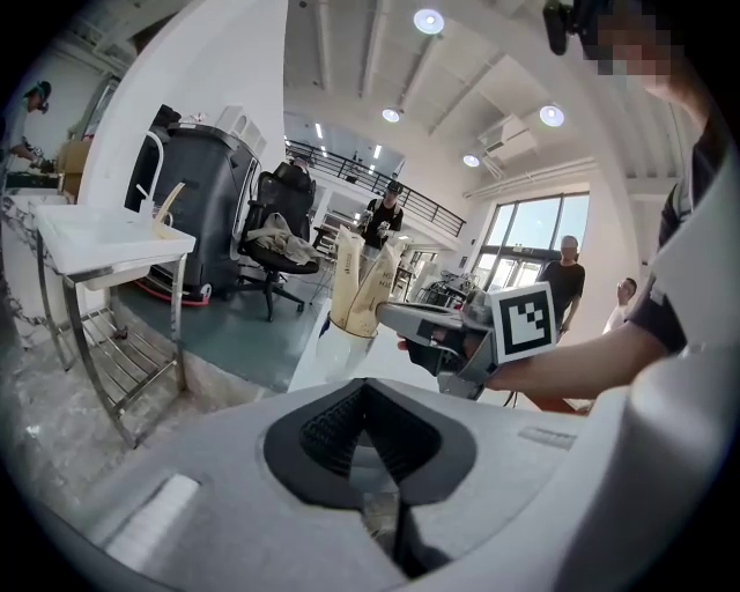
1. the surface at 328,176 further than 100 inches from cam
Yep.
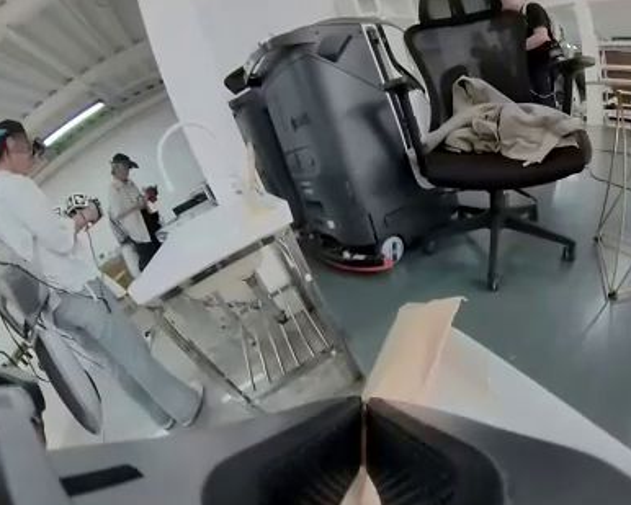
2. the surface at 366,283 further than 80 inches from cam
Nope.
